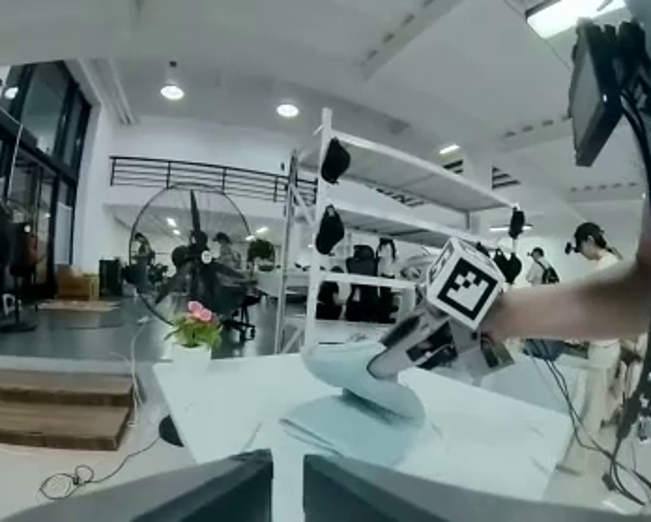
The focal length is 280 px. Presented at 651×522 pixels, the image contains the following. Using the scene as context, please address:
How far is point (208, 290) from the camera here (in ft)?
4.845

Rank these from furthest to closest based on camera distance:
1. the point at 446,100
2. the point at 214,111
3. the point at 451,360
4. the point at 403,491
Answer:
the point at 214,111, the point at 446,100, the point at 451,360, the point at 403,491

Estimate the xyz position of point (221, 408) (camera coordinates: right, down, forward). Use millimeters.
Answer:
(-171, 244, 406)

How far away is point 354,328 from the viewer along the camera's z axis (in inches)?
79.39

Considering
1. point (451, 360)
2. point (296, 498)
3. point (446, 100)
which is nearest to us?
point (296, 498)

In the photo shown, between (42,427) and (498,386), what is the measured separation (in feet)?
9.056

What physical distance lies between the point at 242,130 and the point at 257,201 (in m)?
1.931

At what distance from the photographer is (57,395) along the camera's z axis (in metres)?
1.114

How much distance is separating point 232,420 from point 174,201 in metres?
1.228

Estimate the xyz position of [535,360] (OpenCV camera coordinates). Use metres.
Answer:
(1.318, 0.544, 1.497)

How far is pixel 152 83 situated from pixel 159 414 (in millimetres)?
6821

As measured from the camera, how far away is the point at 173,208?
1.295m

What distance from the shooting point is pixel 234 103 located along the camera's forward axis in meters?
6.460

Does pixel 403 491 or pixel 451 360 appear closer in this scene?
pixel 403 491

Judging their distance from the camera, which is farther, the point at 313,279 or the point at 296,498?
the point at 313,279

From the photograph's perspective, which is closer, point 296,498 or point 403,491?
point 403,491

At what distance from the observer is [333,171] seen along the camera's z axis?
162.5 centimetres

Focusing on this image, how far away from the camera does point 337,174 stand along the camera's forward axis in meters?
1.639

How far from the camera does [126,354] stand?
70.22 inches

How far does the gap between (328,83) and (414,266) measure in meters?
1.685

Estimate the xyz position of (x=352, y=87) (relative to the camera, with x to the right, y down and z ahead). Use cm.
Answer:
(26.4, -153.8, 240.9)

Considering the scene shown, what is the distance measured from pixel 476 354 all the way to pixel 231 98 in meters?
7.467

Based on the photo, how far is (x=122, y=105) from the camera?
5468 mm
